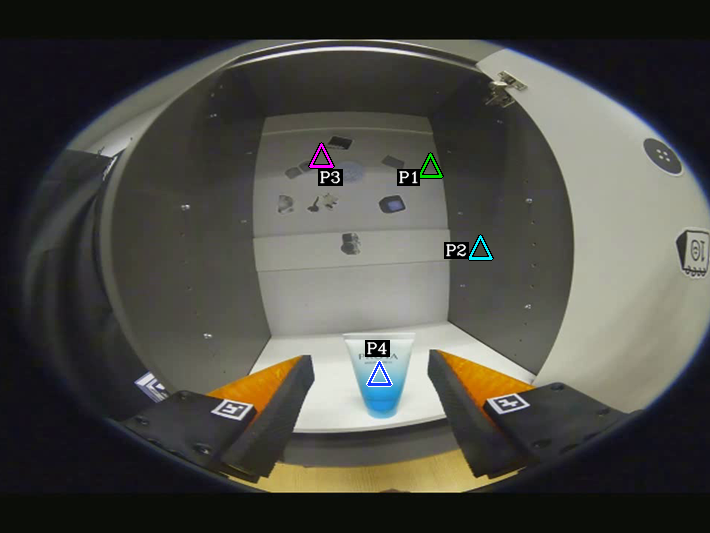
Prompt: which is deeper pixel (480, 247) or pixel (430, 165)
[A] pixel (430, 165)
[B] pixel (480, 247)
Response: A

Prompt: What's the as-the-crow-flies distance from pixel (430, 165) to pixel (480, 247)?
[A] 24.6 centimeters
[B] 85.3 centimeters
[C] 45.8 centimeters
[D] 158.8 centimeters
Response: A

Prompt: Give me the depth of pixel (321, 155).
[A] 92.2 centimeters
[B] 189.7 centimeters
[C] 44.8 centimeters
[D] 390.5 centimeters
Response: C

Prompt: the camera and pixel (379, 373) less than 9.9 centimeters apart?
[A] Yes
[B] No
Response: B

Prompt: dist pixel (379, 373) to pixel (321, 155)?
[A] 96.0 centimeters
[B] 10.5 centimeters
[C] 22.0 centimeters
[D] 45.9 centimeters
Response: D

